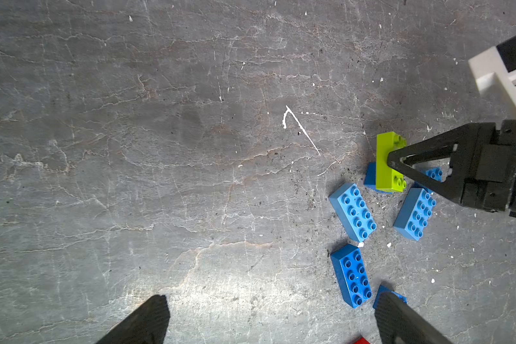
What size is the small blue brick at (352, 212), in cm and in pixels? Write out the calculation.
Real size ≈ 6.8 cm
Edge pixels: (340, 187), (366, 238)
Size in the image = √((366 - 340)² + (238 - 187)²) = 57 px
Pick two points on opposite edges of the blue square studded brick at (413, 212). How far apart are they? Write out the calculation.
Real size ≈ 4.1 cm
Edge pixels: (402, 207), (427, 219)
Size in the image = √((427 - 402)² + (219 - 207)²) = 28 px
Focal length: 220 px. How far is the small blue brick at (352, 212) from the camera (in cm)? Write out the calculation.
Distance from the camera = focal length · real size / size in the image = 220 · 6.8 / 57 = 26.2 cm
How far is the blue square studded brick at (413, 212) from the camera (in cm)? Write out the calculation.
Distance from the camera = focal length · real size / size in the image = 220 · 4.1 / 28 = 32.2 cm
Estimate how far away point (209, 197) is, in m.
0.225
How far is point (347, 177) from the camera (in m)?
0.285
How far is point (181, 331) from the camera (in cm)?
21.7
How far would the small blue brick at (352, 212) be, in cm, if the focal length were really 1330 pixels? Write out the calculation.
Distance from the camera = focal length · real size / size in the image = 1330 · 6.8 / 57 = 158.7 cm
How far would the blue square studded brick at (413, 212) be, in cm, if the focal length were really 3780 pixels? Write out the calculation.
Distance from the camera = focal length · real size / size in the image = 3780 · 4.1 / 28 = 553.5 cm
